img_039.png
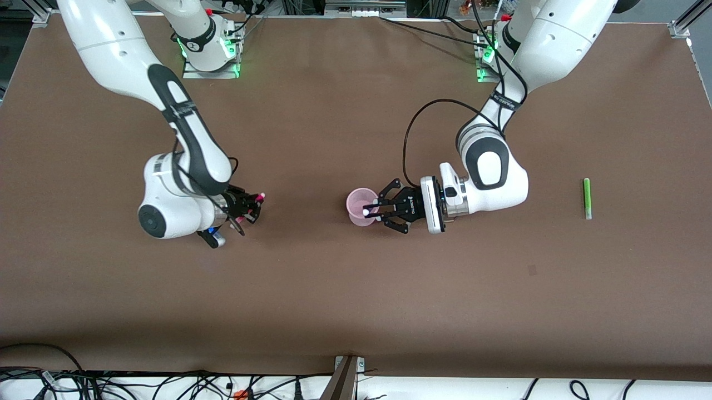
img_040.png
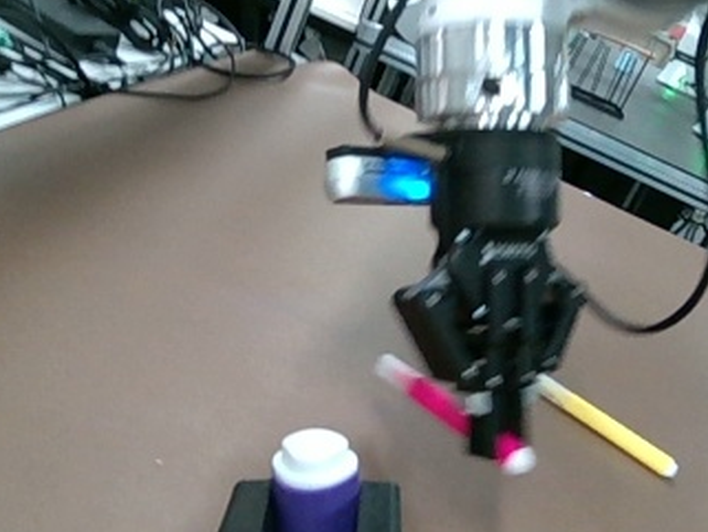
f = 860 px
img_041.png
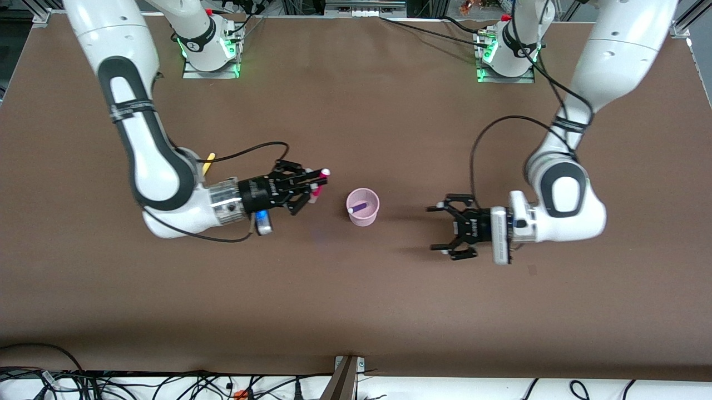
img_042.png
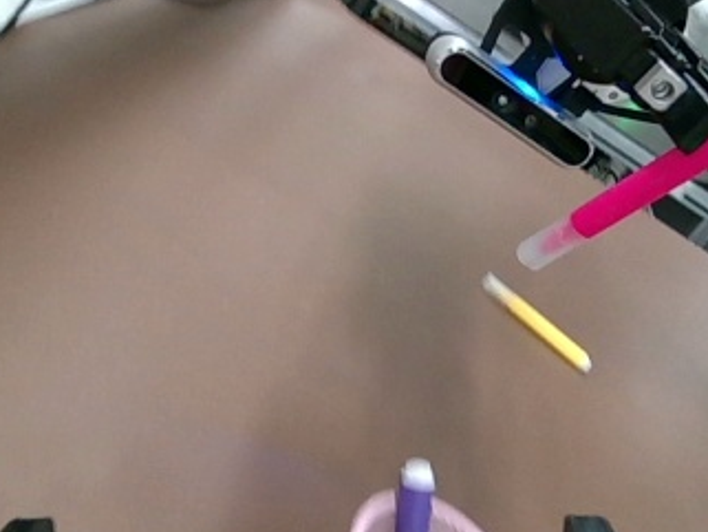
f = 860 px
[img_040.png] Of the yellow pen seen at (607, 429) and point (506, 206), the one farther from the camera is the yellow pen seen at (607, 429).
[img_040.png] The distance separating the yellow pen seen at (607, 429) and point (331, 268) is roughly 10.7 in.
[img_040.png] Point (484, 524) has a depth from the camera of 21.2 in.
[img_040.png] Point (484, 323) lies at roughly 18.1 in from the camera.
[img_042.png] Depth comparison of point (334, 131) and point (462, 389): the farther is point (334, 131).
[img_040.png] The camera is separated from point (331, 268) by 30.7 in.
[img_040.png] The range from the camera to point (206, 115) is 40.1 in.
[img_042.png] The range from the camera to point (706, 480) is 31.9 in.
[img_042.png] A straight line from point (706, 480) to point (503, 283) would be 10.8 in long.
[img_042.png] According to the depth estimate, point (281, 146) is 35.2 in from the camera.
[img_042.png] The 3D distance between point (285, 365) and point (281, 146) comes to 14.0 in.
